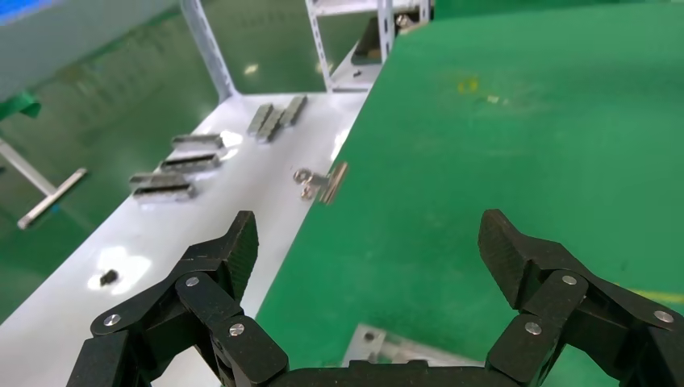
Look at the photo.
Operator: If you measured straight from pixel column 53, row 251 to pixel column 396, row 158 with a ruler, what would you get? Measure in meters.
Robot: 2.012 m
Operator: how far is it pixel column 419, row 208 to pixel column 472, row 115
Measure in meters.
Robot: 0.193 m
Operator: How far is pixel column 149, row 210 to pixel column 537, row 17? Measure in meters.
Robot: 0.845 m
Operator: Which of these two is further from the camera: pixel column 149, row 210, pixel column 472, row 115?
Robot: pixel column 149, row 210
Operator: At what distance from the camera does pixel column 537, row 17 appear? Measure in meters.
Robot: 0.689 m
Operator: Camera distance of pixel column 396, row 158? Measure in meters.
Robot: 0.462 m
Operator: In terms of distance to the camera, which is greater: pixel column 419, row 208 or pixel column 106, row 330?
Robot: pixel column 419, row 208
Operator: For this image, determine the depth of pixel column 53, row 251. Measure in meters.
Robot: 1.741 m
